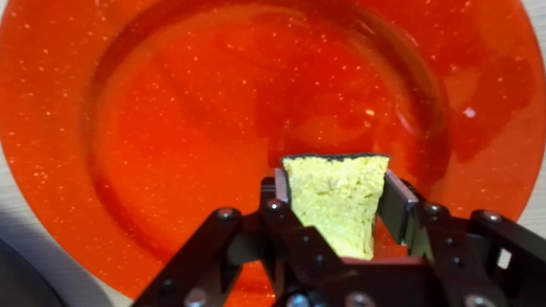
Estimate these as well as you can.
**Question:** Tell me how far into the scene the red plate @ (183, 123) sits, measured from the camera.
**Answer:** approx. 16.7 cm

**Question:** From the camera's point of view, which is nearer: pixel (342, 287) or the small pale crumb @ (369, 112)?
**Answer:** pixel (342, 287)

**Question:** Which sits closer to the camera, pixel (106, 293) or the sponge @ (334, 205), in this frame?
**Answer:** the sponge @ (334, 205)

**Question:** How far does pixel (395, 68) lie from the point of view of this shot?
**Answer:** approx. 14.4 cm

